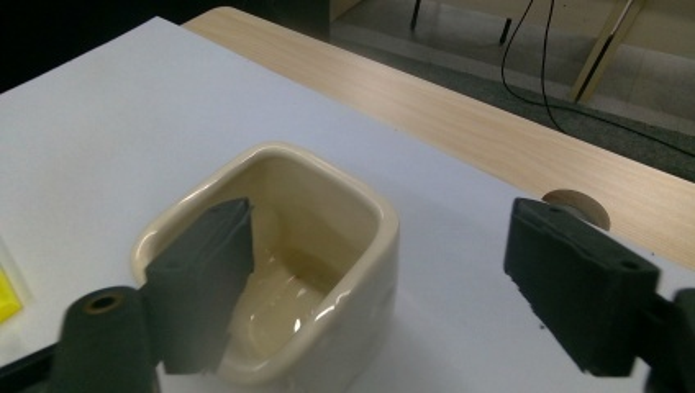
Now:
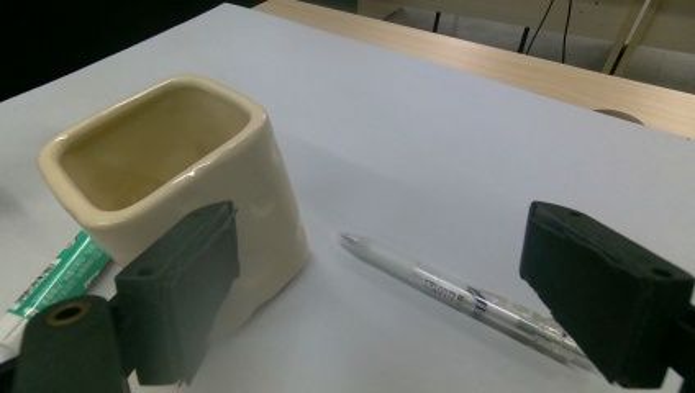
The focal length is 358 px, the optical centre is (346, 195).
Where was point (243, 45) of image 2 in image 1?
[165, 81]
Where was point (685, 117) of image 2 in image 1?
[652, 204]
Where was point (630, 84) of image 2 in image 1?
[596, 153]
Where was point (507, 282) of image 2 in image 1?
out of view
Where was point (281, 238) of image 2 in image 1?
out of view
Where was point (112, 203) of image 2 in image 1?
out of view
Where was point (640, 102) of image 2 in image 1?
[604, 180]
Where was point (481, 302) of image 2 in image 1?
out of view
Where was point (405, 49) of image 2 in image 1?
[353, 90]
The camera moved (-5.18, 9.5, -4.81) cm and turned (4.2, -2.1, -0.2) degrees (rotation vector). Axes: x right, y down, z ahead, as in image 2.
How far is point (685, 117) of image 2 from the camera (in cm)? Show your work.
Same point in image 1: (652, 204)
Lens distortion: small
Corrected for the turn = (652, 204) rotated by (-4.2, 2.1, 0.2) degrees = (677, 232)
Parallax in y = 232 - 117 = 115 px
Pixels from centre = 232 - 195 = 37 px
Depth = (focal length × move down - pixels from centre × move ahead) / parallax = (358 × 9.5 - 37 × (-4.81)) / 115 = (3401 - (-177.97)) / 115 = 3578.97 / 115 = 31.1 cm
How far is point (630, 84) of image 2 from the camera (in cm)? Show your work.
Same point in image 1: (596, 153)
Lens distortion: small
Corrected for the turn = (596, 153) rotated by (-4.2, 2.1, 0.2) degrees = (615, 180)
Parallax in y = 180 - 84 = 96 px
Pixels from centre = 180 - 195 = -15 px
Depth = (focal length × move down - pixels from centre × move ahead) / parallax = (358 × 9.5 - (-15) × (-4.81)) / 96 = (3401 - 72.15) / 96 = 3328.85 / 96 = 34.7 cm
